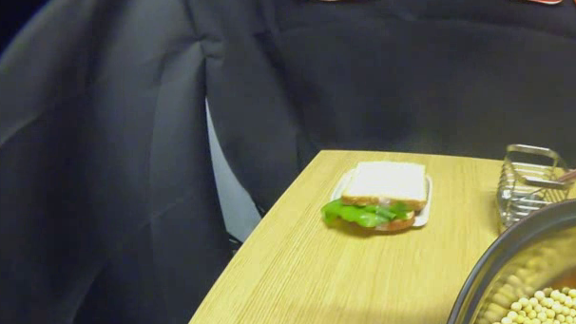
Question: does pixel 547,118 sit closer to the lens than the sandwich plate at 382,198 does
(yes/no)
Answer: no

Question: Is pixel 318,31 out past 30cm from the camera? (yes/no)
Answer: yes

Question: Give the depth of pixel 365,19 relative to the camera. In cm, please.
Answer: 52.3cm

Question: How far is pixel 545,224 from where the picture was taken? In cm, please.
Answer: 11.3cm

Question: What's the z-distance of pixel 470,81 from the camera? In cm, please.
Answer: 48.7cm

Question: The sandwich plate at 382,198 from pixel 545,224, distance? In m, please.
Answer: 0.241m

